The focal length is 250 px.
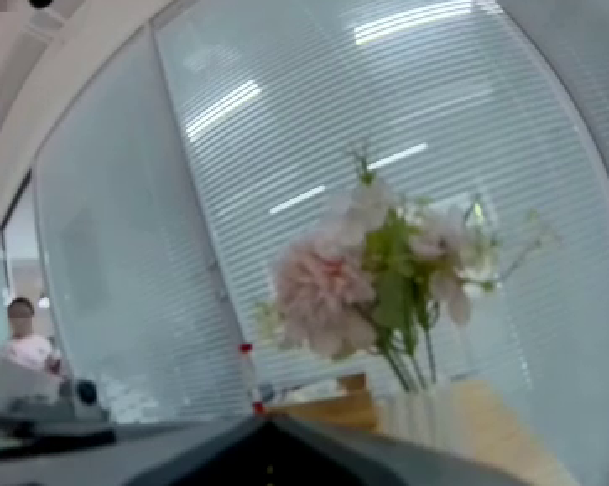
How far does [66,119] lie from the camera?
0.971 meters

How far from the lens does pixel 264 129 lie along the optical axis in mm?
673

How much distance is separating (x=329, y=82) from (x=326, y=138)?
0.542 feet

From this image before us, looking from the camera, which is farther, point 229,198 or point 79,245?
point 79,245

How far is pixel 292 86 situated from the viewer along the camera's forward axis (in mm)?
667

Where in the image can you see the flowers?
(383,270)

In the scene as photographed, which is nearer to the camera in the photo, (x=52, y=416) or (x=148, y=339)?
(x=52, y=416)

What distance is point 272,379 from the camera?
23.40 inches

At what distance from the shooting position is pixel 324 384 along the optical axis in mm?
490

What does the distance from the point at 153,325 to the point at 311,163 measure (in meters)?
0.683

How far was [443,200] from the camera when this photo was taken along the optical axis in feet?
1.808

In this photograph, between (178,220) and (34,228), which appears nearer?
(178,220)

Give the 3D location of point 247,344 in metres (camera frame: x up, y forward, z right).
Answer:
(-0.233, 0.539, -0.129)

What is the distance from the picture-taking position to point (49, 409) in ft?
0.257

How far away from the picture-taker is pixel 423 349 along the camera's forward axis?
0.503 meters

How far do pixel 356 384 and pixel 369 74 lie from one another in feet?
2.496

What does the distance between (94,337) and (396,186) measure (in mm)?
1190

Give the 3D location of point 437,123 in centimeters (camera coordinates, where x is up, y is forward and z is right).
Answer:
(28.9, 56.9, 31.3)
